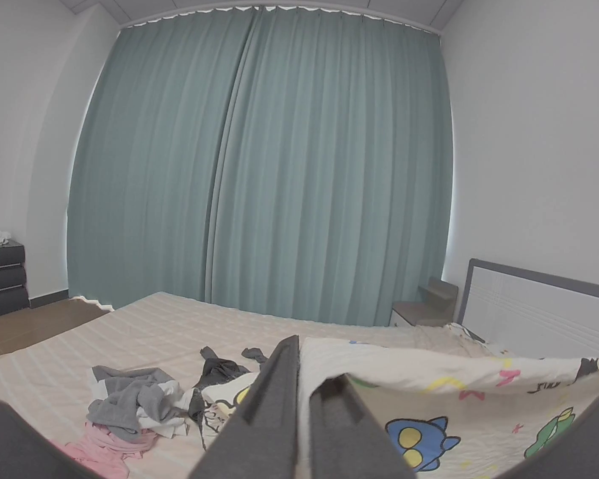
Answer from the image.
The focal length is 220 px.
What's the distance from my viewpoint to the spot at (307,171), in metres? 1.46
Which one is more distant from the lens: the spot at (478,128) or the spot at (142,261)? spot at (142,261)
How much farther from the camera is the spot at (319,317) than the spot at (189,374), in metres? 0.90
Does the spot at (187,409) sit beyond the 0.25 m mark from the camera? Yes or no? yes
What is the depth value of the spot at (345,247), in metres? 1.49
